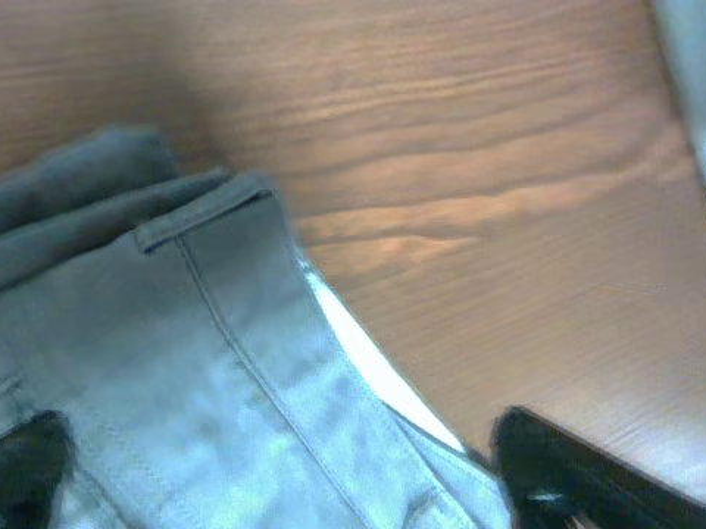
Query: Does the grey cloth at 113,307 appear on the right-hand side relative to the gripper?
A: Yes
B: No
Result: B
Query: How far must you still advance to be level with the grey cloth at 113,307?
A: 17 centimetres
B: 37 centimetres
C: 8 centimetres
Result: C
